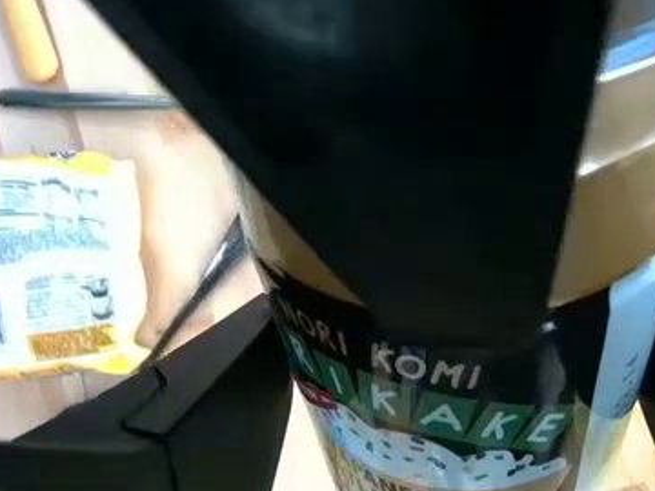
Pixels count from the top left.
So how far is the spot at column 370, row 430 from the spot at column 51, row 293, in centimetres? ~25 cm.
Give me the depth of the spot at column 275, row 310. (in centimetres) ~8 cm.
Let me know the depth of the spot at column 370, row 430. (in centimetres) ~8 cm.
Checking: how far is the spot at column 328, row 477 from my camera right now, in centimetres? ~30 cm.
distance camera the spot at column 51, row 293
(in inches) ~12 in.
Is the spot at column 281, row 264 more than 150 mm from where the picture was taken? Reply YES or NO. NO.
